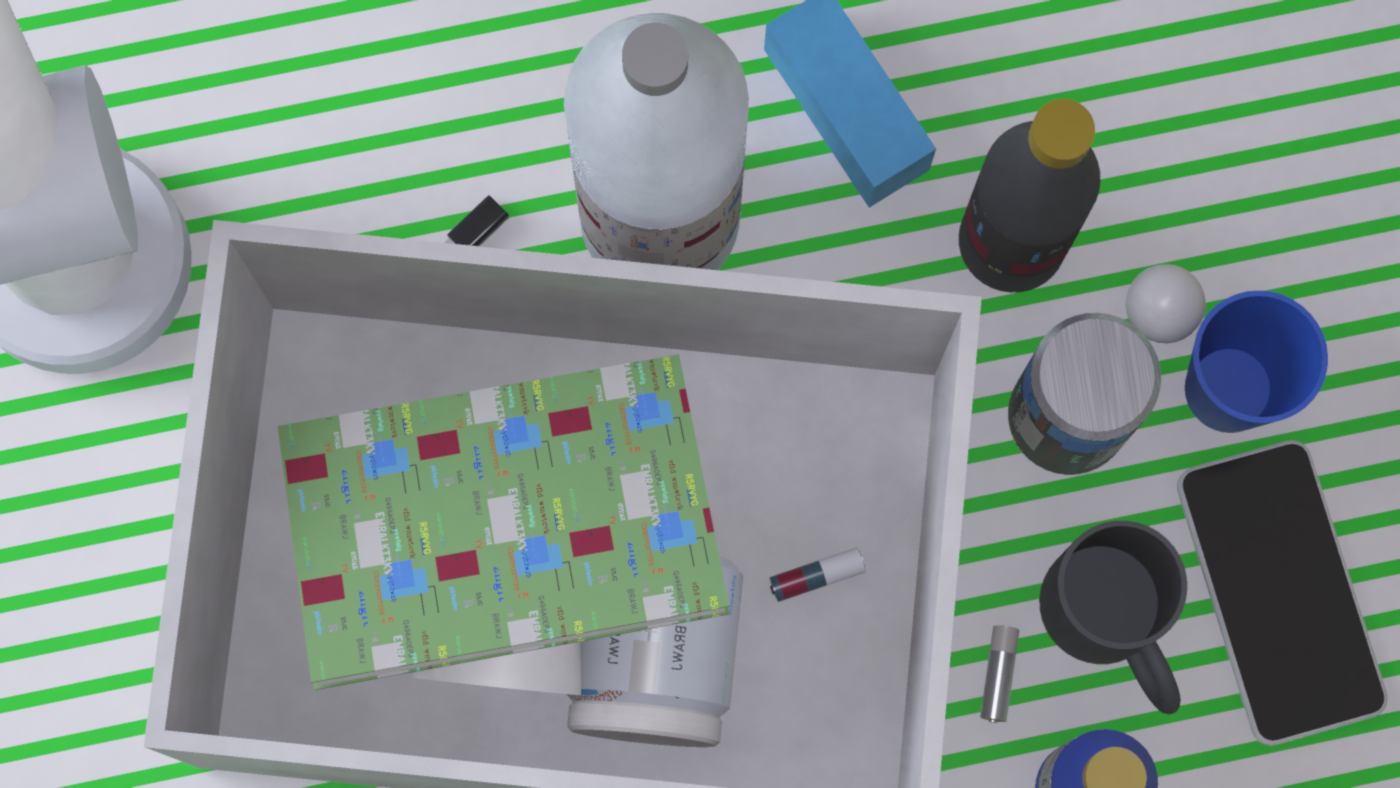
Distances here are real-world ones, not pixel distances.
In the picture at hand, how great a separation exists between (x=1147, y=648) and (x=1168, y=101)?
0.321 metres

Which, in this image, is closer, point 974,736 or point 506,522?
point 506,522

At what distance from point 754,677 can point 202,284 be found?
1.215ft

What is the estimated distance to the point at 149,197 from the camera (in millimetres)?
1666

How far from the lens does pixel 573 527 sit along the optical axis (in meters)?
1.521

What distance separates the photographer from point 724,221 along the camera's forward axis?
5.232 feet

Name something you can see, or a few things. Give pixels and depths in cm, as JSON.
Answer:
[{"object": "bottle", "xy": [1031, 199], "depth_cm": 153.5}, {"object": "book", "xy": [499, 522], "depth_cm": 152.4}]

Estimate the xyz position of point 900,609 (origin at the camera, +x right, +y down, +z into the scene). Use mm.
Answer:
(108, 116, 1661)

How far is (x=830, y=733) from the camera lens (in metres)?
1.649

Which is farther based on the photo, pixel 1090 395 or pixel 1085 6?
pixel 1085 6

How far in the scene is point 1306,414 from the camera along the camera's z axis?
5.526 feet

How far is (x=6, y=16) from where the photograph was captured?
4.601 ft

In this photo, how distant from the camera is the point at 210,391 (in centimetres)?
151.4

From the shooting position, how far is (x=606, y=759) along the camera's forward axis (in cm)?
164.6

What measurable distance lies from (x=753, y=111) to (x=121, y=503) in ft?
1.333

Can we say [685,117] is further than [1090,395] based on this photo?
No

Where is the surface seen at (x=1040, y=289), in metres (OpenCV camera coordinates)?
(0.187, -0.057, 1.696)

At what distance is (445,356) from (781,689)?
0.842ft
